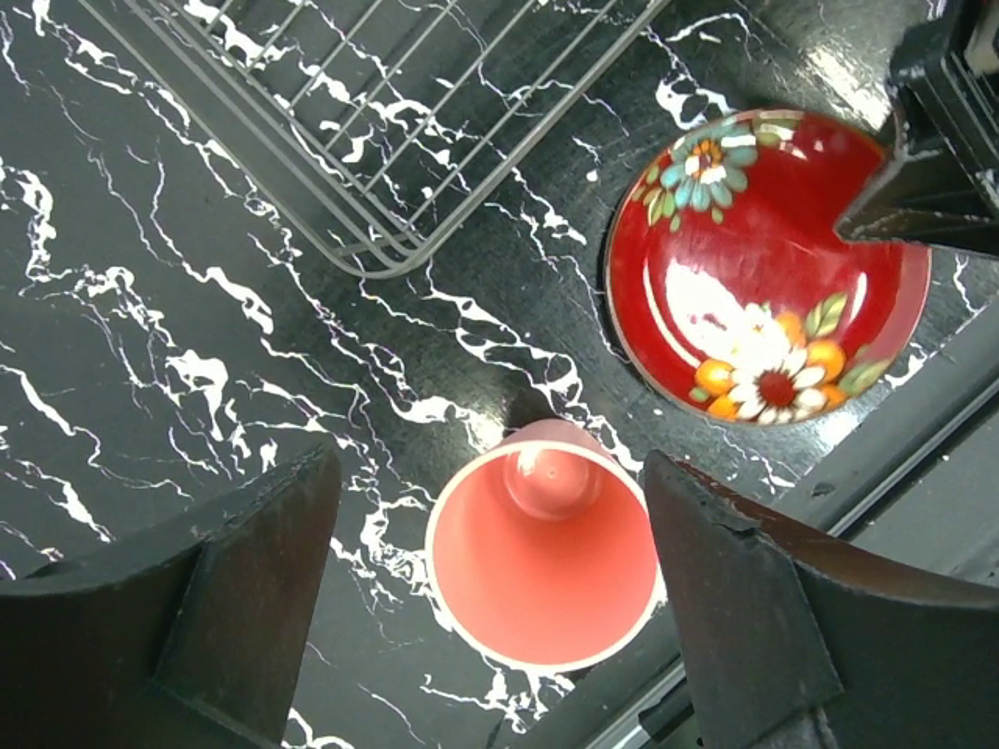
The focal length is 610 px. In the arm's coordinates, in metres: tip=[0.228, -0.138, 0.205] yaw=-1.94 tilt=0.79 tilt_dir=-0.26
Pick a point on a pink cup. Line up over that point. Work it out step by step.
Pink cup: pixel (542, 565)
Where the gripper would land: (536, 387)
Error right in the picture ≈ 0.007 m
Error up in the picture ≈ -0.082 m
Picture right, in the arm's axes = (cos(yaw), sin(yaw)) = (cos(-1.94), sin(-1.94)) = (-0.361, -0.933)
Picture up, in the arm's axes = (-sin(yaw), cos(yaw)) = (0.933, -0.361)
Move = error right * picture right + error up * picture up = 0.007 * (-0.361, -0.933) + (-0.082) * (0.933, -0.361) = (-0.079, 0.023) m
Target = tip + move = (0.228, -0.138) + (-0.079, 0.023) = (0.149, -0.115) m
Distance to move = sqrt((-0.079)^2 + 0.023^2) = 0.082 m
Lined up before the move (within 0.02 m)? 0.082 >= 0.02, so no
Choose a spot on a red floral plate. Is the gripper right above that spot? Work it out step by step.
Red floral plate: pixel (757, 319)
Where the gripper would land: (536, 387)
Error right in the picture ≈ 0.116 m
Error up in the picture ≈ 0.038 m
Picture right, in the arm's axes = (cos(yaw), sin(yaw)) = (cos(-1.94), sin(-1.94)) = (-0.361, -0.933)
Picture up, in the arm's axes = (-sin(yaw), cos(yaw)) = (0.933, -0.361)
Move = error right * picture right + error up * picture up = 0.116 * (-0.361, -0.933) + 0.038 * (0.933, -0.361) = (-0.006, -0.122) m
Target = tip + move = (0.228, -0.138) + (-0.006, -0.122) = (0.222, -0.260) m
Distance to move = sqrt((-0.006)^2 + (-0.122)^2) = 0.122 m
Lined up (within 0.02 m)? 0.122 >= 0.02, so no
